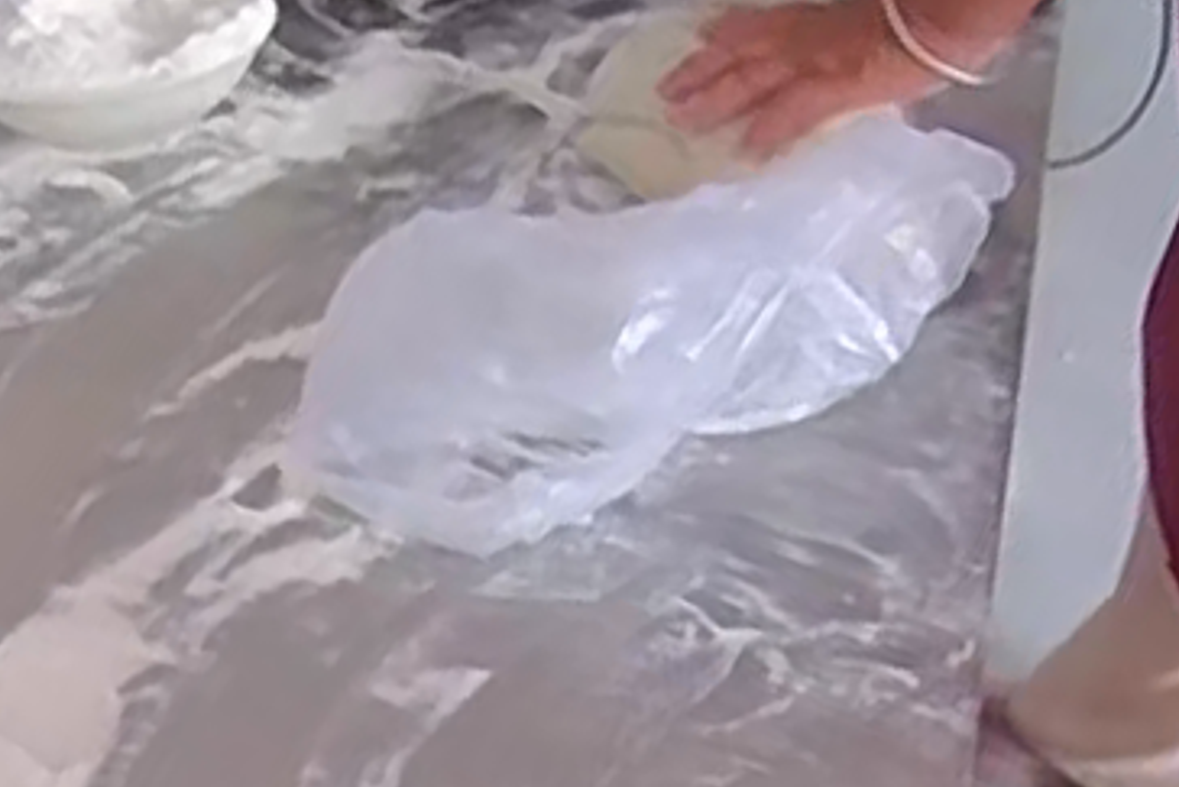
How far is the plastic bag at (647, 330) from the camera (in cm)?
72.1
